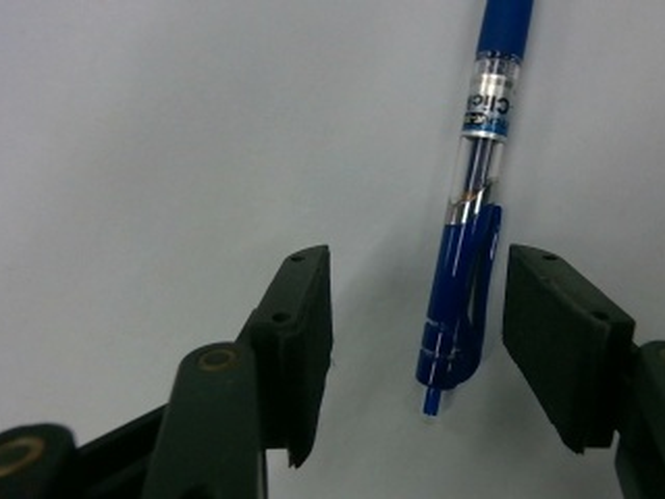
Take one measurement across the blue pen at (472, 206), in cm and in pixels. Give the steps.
Real size: about 1.4 cm
Endpoints: (449, 202), (500, 211)
Apparent size = sqrt((500 - 449)^2 + (211 - 202)^2) = 52 px
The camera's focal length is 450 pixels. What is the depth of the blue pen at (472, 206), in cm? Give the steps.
Distance = focal length * real size / apparent size = 450 * 1.4 / 52 = 12.1 cm
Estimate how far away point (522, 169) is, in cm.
12.3
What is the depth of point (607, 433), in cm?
7.4
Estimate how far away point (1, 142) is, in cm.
15.0
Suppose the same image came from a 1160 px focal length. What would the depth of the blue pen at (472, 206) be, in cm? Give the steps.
Distance = focal length * real size / apparent size = 1160 * 1.4 / 52 = 31.2 cm
